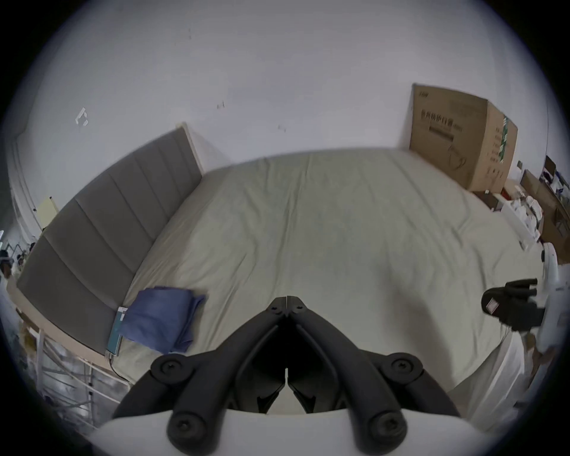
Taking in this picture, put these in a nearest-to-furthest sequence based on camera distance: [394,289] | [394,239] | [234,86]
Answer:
1. [394,289]
2. [394,239]
3. [234,86]

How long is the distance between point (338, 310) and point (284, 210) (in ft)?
1.168

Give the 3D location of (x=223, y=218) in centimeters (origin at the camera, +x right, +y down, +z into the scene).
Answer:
(-22.2, -3.8, 58.0)

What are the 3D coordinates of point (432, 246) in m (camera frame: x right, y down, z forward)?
(0.404, 0.049, 0.349)

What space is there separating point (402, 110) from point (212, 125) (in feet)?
4.128

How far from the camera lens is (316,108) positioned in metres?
0.825

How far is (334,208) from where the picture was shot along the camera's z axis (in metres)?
0.522

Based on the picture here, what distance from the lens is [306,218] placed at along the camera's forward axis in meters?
0.508

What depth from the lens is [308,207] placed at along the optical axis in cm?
54.7

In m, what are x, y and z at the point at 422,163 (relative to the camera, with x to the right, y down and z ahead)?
(0.809, -0.388, 0.735)

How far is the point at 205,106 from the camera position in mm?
771

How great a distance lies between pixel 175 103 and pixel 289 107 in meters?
0.725

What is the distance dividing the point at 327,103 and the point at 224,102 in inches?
24.03

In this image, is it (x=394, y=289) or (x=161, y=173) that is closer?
(x=394, y=289)

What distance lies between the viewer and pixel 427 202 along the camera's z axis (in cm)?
47.6

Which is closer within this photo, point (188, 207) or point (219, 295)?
point (219, 295)

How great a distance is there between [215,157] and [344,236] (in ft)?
3.225

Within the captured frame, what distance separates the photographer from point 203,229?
0.553m

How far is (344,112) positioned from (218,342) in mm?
1203

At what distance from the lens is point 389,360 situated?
1.78 inches

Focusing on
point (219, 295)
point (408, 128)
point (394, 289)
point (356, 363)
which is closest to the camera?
point (356, 363)

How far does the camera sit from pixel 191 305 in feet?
1.079

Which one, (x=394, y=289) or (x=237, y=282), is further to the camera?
(x=237, y=282)
